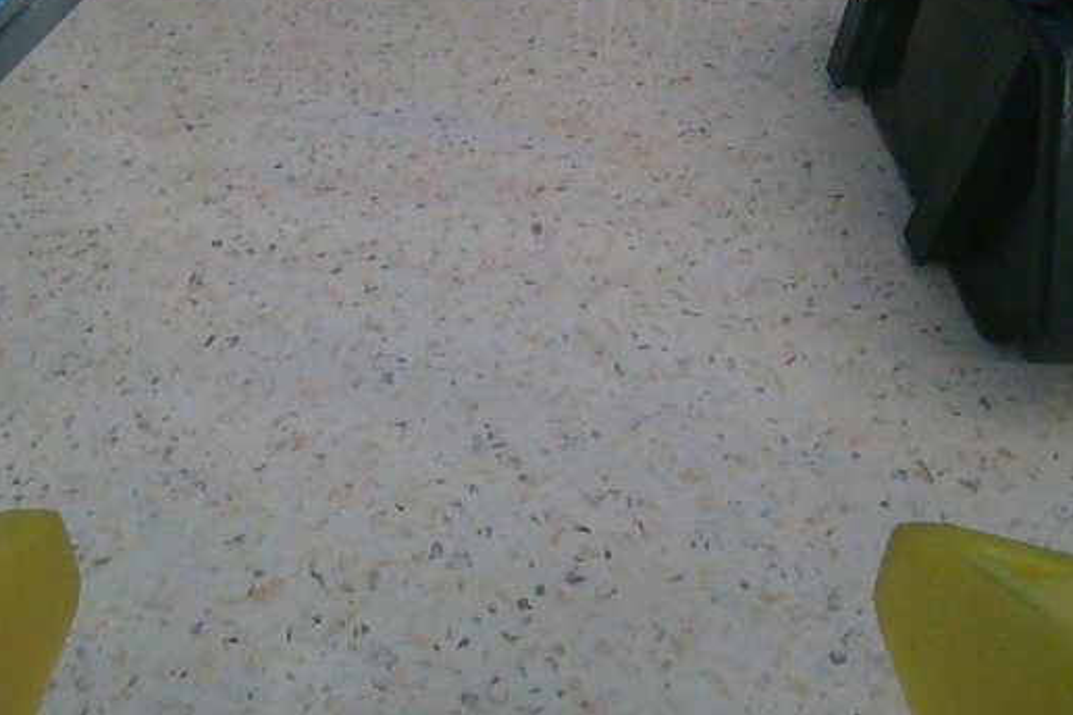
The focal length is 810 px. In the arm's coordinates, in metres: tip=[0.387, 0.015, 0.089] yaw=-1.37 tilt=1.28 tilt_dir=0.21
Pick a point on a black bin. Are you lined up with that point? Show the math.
Black bin: pixel (982, 34)
Spot straight below the gripper: below the image
Gap right in the image ≈ 0.127 m
Gap up in the image ≈ 0.146 m
Image right, in the arm's axes = (cos(yaw), sin(yaw)) = (cos(-1.37), sin(-1.37)) = (0.199, -0.980)
Image up, in the arm's axes = (-sin(yaw), cos(yaw)) = (0.980, 0.199)
Move = gap right × image right + gap up × image up = 0.127 × (0.199, -0.980) + 0.146 × (0.980, 0.199) = (0.168, -0.095) m
Goal = tip + move = (0.387, 0.015) + (0.168, -0.095) = (0.555, -0.080) m
Distance to move = √(0.168² + (-0.095)²) = 0.193 m
Lined up (within 0.02 m)? 0.193 ≥ 0.02, so no
